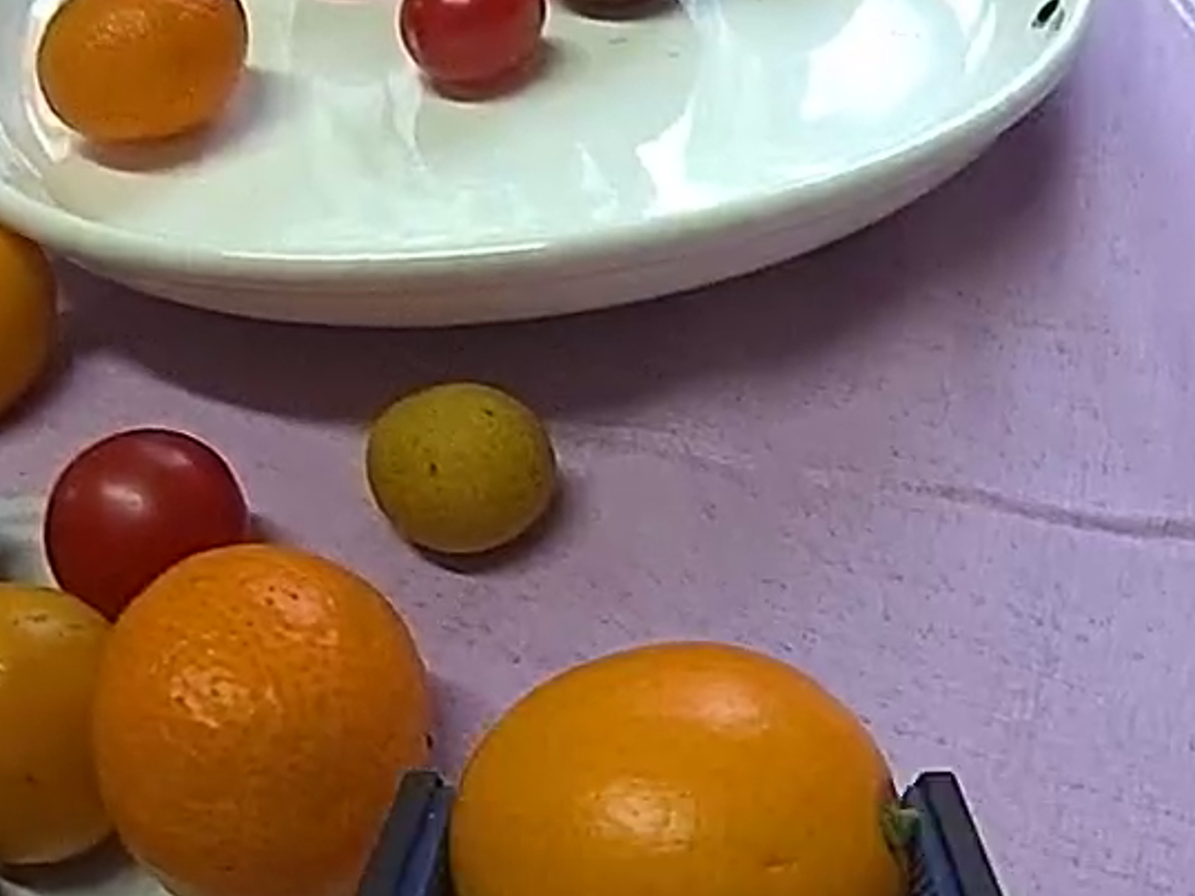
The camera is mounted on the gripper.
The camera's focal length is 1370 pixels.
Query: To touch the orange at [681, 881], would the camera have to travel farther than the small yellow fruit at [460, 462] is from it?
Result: no
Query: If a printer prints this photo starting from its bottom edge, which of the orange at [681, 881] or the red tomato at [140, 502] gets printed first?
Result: the orange
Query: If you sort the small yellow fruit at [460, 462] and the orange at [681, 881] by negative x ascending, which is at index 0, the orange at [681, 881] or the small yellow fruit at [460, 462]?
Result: the orange
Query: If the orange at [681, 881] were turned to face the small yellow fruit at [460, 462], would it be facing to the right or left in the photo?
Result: left
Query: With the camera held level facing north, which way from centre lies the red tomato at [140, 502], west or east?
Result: west
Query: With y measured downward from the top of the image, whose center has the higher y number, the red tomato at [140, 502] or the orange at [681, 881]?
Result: the orange
